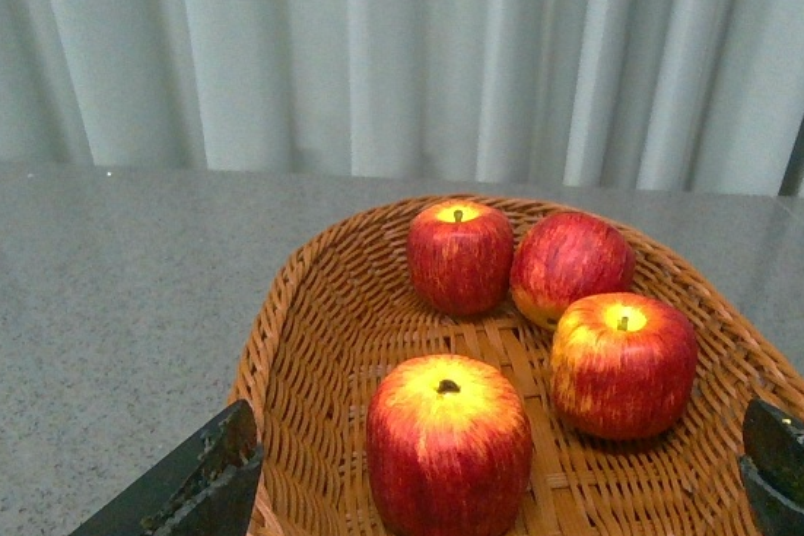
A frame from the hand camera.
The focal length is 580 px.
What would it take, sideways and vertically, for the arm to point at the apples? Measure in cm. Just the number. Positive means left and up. [0.4, -8.6]
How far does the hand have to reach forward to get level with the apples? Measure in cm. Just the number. 7.4
